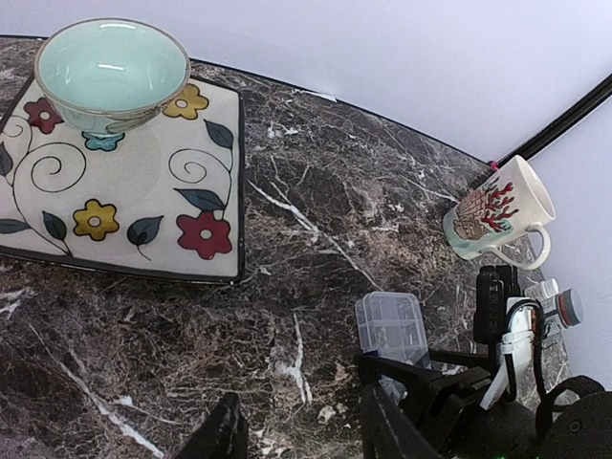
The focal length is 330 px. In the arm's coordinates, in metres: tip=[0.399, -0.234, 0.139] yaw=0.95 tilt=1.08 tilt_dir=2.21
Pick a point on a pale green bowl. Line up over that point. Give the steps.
Pale green bowl: at (110, 67)
Going straight down, the gripper lands at: (208, 409)
Gap right in the image ≈ -0.135 m
Gap up in the image ≈ 0.227 m
Image right, in the arm's axes = (cos(yaw), sin(yaw)) = (cos(0.95), sin(0.95)) = (0.582, 0.813)
Image up, in the arm's axes = (-sin(yaw), cos(yaw)) = (-0.813, 0.582)
Move = gap right · image right + gap up · image up = -0.135 · (0.582, 0.813) + 0.227 · (-0.813, 0.582) = (-0.263, 0.022) m
Goal = tip + move = (0.399, -0.234) + (-0.263, 0.022) = (0.136, -0.212) m
Length of the move = √((-0.263)² + 0.022²) = 0.264 m
Lined up already (within 0.02 m)? 0.264 ≥ 0.02, so no
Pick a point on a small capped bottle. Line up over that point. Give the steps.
Small capped bottle: at (564, 308)
Going straight down, the gripper lands at: (208, 409)
Gap right in the image ≈ 0.414 m
Gap up in the image ≈ 0.083 m
Image right, in the arm's axes = (cos(yaw), sin(yaw)) = (cos(0.95), sin(0.95)) = (0.582, 0.813)
Image up, in the arm's axes = (-sin(yaw), cos(yaw)) = (-0.813, 0.582)
Move = gap right · image right + gap up · image up = 0.414 · (0.582, 0.813) + 0.083 · (-0.813, 0.582) = (0.173, 0.385) m
Goal = tip + move = (0.399, -0.234) + (0.173, 0.385) = (0.572, 0.151) m
Length of the move = √(0.173² + 0.385²) = 0.422 m
Lined up already (within 0.02 m)? 0.422 ≥ 0.02, so no
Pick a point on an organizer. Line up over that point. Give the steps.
Organizer: at (390, 322)
Going straight down, the gripper lands at: (208, 409)
Gap right in the image ≈ 0.159 m
Gap up in the image ≈ 0.080 m
Image right, in the arm's axes = (cos(yaw), sin(yaw)) = (cos(0.95), sin(0.95)) = (0.582, 0.813)
Image up, in the arm's axes = (-sin(yaw), cos(yaw)) = (-0.813, 0.582)
Move = gap right · image right + gap up · image up = 0.159 · (0.582, 0.813) + 0.080 · (-0.813, 0.582) = (0.027, 0.176) m
Goal = tip + move = (0.399, -0.234) + (0.027, 0.176) = (0.426, -0.058) m
Length of the move = √(0.027² + 0.176²) = 0.178 m
Lined up already (within 0.02 m)? 0.178 ≥ 0.02, so no
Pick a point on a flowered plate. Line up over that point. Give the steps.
Flowered plate: at (134, 191)
Going straight down, the gripper lands at: (208, 409)
Gap right in the image ≈ -0.077 m
Gap up in the image ≈ 0.140 m
Image right, in the arm's axes = (cos(yaw), sin(yaw)) = (cos(0.95), sin(0.95)) = (0.582, 0.813)
Image up, in the arm's axes = (-sin(yaw), cos(yaw)) = (-0.813, 0.582)
Move = gap right · image right + gap up · image up = -0.077 · (0.582, 0.813) + 0.140 · (-0.813, 0.582) = (-0.159, 0.019) m
Goal = tip + move = (0.399, -0.234) + (-0.159, 0.019) = (0.240, -0.215) m
Length of the move = √((-0.159)² + 0.019²) = 0.160 m
Lined up already (within 0.02 m)? 0.160 ≥ 0.02, so no
